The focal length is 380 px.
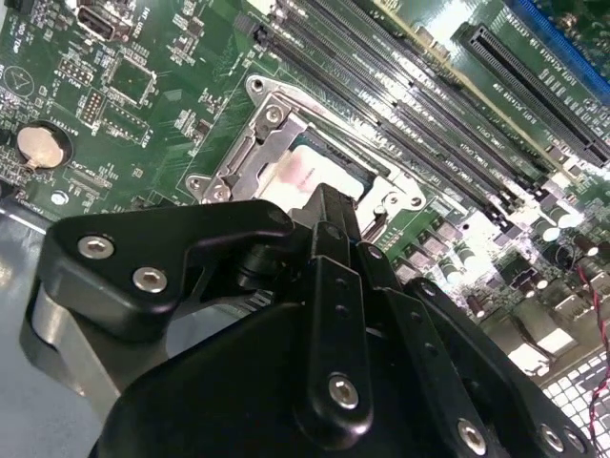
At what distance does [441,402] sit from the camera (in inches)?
2.75

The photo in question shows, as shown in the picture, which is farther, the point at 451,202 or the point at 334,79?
the point at 451,202

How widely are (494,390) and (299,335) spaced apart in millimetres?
53

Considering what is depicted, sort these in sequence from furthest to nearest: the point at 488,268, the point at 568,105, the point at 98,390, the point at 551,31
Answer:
1. the point at 488,268
2. the point at 568,105
3. the point at 551,31
4. the point at 98,390

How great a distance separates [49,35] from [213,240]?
5.34 inches

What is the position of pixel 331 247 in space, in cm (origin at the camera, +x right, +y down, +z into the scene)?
(0.8, 0.6, 11.4)

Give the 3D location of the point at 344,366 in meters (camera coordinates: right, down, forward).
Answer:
(0.007, 0.025, 0.068)

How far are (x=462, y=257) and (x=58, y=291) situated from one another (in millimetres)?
189

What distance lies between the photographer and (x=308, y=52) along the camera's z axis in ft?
0.515

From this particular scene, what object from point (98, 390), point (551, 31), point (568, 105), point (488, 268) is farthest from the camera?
point (488, 268)

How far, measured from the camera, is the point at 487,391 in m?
0.093

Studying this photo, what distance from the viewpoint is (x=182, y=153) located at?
18.1 cm

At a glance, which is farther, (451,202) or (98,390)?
(451,202)

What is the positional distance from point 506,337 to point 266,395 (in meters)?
0.197

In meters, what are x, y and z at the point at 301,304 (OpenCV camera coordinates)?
(0.000, 0.018, 0.088)

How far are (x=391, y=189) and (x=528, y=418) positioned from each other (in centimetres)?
11.9

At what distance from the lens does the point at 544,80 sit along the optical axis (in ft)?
0.539

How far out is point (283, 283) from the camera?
11.2cm

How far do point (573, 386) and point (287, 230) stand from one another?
0.620ft

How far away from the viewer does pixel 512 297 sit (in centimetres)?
22.5

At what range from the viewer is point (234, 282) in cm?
10.8

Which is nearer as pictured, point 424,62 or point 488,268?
point 424,62

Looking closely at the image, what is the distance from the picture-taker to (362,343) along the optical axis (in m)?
0.076
